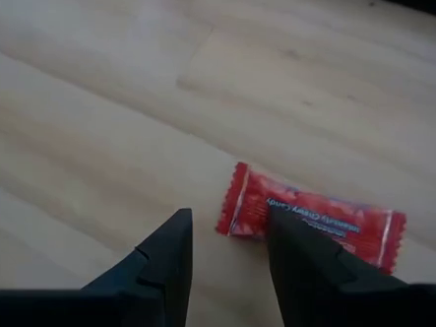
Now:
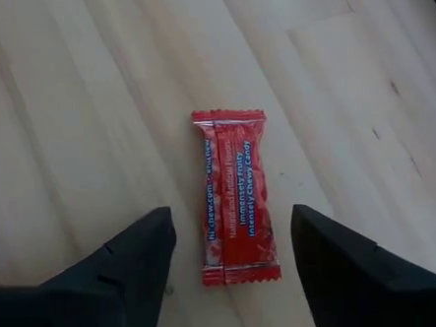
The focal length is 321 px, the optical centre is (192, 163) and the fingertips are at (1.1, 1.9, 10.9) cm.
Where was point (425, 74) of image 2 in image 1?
[310, 25]
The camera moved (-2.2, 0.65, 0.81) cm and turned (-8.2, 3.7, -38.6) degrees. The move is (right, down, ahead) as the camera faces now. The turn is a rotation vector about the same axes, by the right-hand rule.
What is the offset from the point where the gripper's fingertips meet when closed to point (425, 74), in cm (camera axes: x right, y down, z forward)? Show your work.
Match in image 1: (310, 25)
Lens distortion: small
With the camera's turn undone = (310, 25) rotated by (8.2, -3.7, 38.6) degrees = (370, 78)
Parallax in x = 370 − 425 = -55 px
Pixels from centre = 370 − 192 = 178 px
Depth = (focal length × move right − pixels from centre × move ahead) / parallax = (321 × (-2.2) − 178 × 0.81) / (-55) = (-706.2 − 144.18) / (-55) = -850.38 / (-55) = 15.5 cm
Right of the camera ≈ 11.4 cm
Down from the camera ≈ -4.4 cm
From the fingertips = (right, down, depth) − fingertips = (11.4, -4.4, 15.5) − (1.1, 1.9, 10.9) = (10.3, -6.3, 4.6) cm
Would the fingertips close on that exact spot? no
